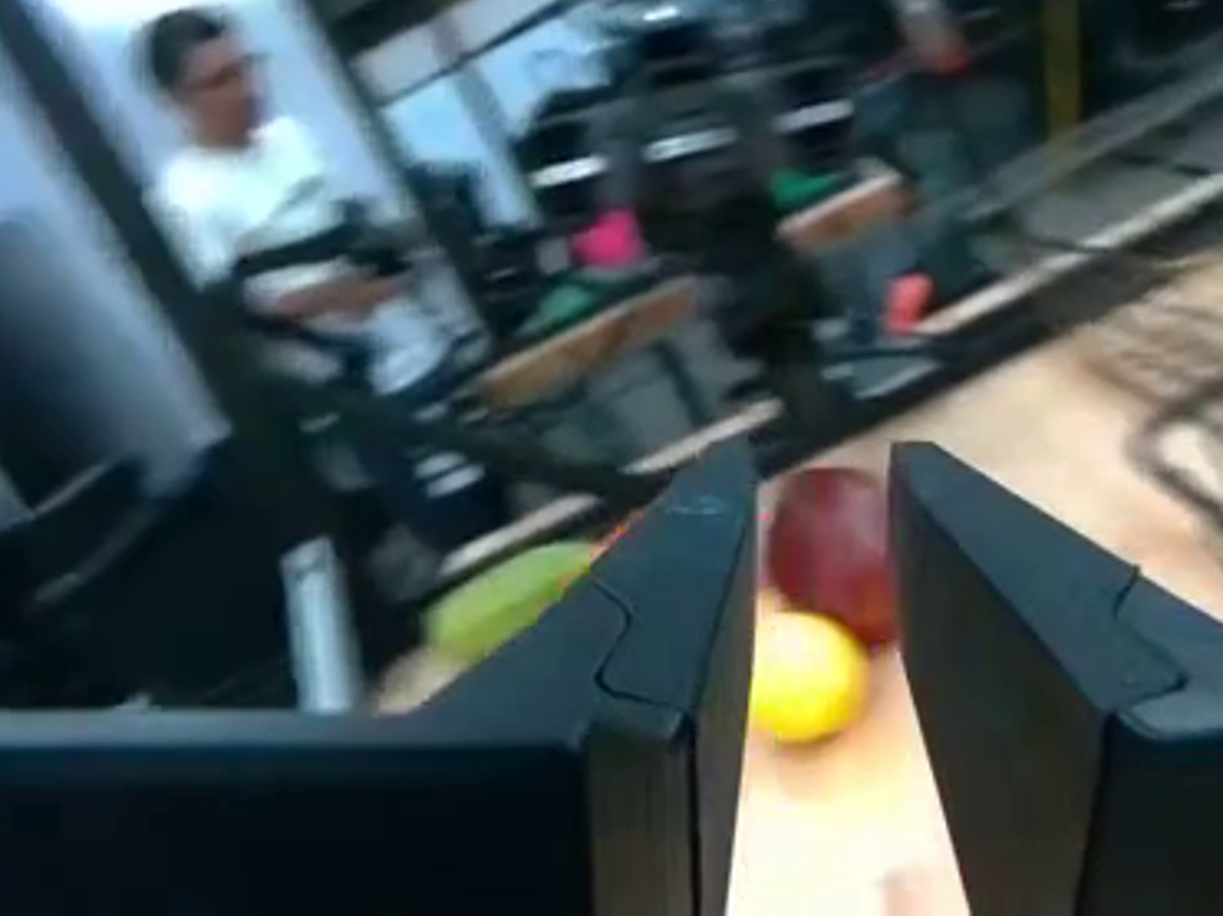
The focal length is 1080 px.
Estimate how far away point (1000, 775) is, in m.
0.076
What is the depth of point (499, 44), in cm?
369.9
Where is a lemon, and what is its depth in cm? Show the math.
Pixel: (809, 654)
Edge pixels: (804, 744), (815, 616)
Apparent span = sqrt((815 - 804)^2 + (744 - 616)^2) = 128 px
Physical span ≈ 5.1 cm
Distance from the camera = focal length * physical span / apparent span = 1080 * 5.1 / 128 = 43.0 cm
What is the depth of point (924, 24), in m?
4.124
